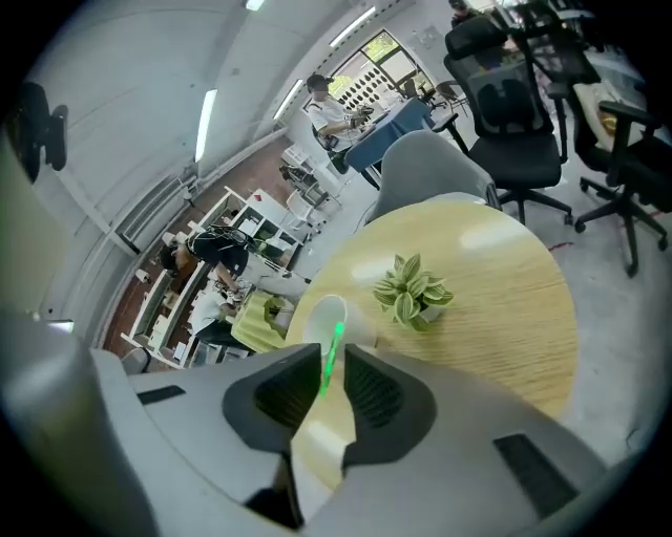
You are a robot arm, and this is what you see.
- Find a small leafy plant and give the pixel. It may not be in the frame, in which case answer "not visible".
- (x=414, y=288)
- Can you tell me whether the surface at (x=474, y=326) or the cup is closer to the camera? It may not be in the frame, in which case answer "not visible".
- the surface at (x=474, y=326)
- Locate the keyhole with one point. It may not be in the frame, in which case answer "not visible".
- not visible
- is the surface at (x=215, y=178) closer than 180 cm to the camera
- no
